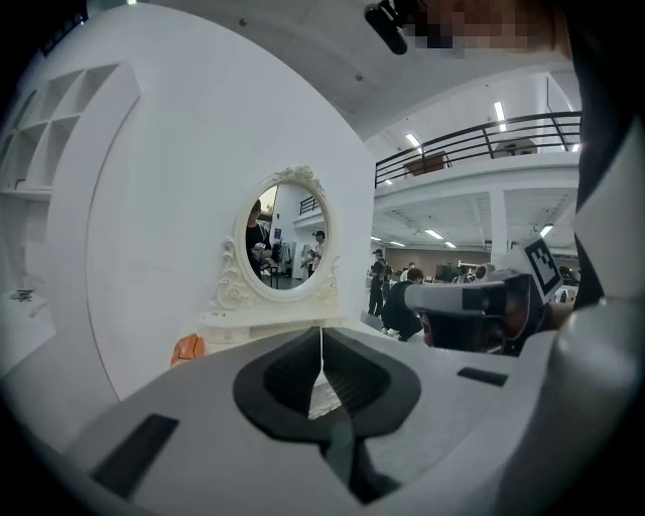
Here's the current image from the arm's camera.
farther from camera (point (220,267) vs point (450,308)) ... point (220,267)
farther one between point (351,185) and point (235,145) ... point (351,185)
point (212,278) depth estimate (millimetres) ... 575
